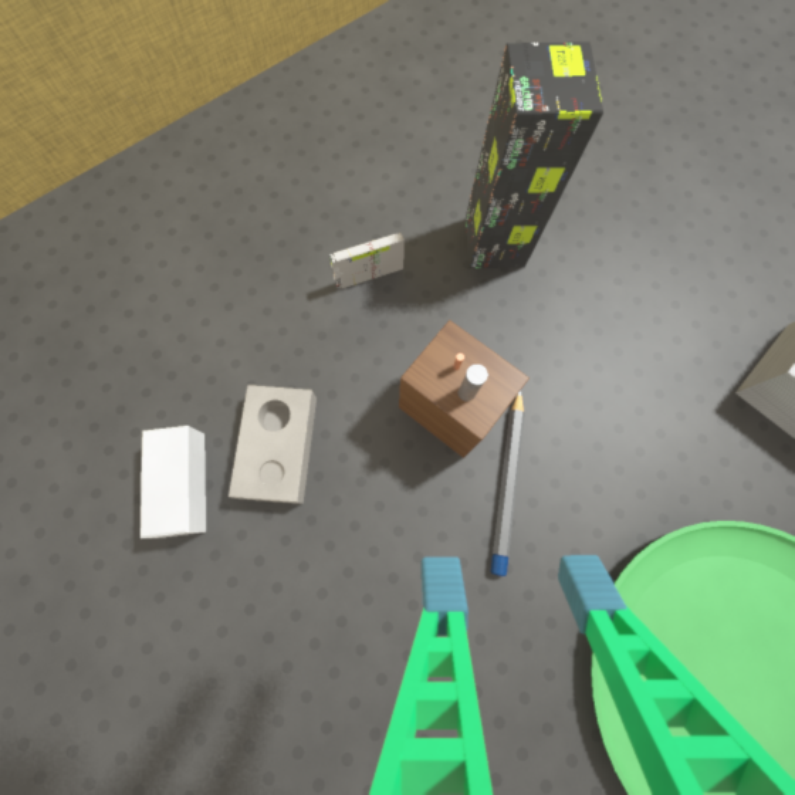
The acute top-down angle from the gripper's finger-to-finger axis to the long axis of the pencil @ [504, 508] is 79°.
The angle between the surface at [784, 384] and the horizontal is 90°.
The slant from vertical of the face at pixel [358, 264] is 0°.
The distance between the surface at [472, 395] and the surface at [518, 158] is 5.4 inches.
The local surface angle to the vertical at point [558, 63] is 90°.
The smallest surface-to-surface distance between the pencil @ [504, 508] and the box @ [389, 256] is 5.3 inches.
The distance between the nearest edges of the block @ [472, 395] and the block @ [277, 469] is 2.4 inches.
